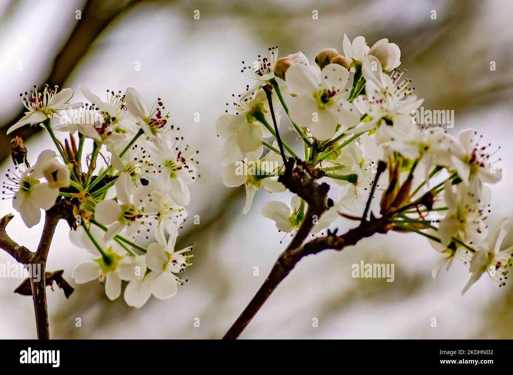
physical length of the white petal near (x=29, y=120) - 1 cm
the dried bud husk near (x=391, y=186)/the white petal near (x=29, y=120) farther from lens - the white petal
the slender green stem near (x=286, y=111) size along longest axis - 2 cm
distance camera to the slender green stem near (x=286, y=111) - 19 cm
